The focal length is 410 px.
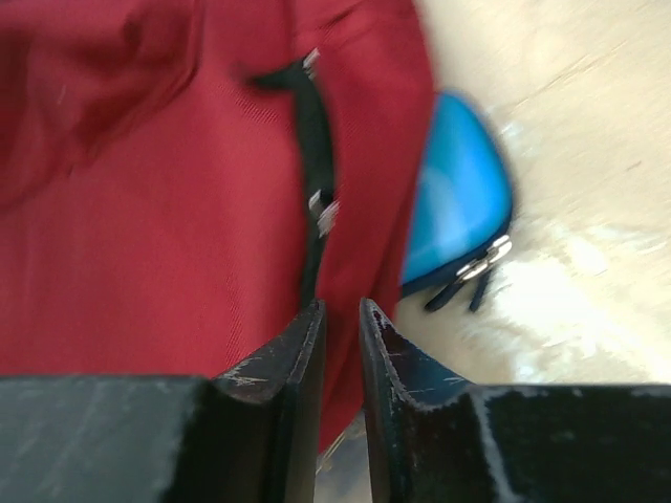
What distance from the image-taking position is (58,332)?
0.220 meters

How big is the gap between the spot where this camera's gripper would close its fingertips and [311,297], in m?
0.011

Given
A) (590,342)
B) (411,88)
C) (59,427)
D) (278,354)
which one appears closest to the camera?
(59,427)

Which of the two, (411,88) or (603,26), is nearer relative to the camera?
(411,88)

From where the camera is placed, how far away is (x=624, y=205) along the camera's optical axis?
0.663ft

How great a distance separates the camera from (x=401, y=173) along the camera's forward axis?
0.162 metres

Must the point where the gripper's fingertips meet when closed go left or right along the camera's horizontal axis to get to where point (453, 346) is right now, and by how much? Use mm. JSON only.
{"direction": "right", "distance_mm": 60}

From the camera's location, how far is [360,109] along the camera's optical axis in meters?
0.156

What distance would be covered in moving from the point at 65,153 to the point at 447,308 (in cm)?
23.0

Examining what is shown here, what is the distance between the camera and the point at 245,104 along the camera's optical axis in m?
0.174

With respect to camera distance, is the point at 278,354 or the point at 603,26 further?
the point at 603,26

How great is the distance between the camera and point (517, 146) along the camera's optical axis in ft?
0.733

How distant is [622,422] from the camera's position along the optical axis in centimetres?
3.1

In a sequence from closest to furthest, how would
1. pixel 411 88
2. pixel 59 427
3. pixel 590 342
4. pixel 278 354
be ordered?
pixel 59 427
pixel 278 354
pixel 411 88
pixel 590 342

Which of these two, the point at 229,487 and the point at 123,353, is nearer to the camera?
the point at 229,487

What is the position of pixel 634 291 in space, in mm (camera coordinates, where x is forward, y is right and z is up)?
(196, 140, -16)

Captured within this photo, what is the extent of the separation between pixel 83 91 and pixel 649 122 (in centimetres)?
28.7

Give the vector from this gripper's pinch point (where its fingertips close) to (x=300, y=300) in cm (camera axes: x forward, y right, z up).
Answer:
(0.4, -1.5, 0.2)

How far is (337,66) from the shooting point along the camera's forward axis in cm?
16.7

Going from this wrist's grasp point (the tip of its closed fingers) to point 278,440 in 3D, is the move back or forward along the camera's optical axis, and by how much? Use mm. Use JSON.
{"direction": "back", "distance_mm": 98}

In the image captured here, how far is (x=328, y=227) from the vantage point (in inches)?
5.74

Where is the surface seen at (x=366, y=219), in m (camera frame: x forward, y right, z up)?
(0.152, 0.008, 0.014)

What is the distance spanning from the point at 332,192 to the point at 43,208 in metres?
0.192

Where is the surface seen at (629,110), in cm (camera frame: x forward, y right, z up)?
(20.7, 14.5, 7.5)

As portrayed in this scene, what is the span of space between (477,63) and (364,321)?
0.625ft

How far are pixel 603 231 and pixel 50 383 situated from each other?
0.231 metres

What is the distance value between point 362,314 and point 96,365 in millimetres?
158
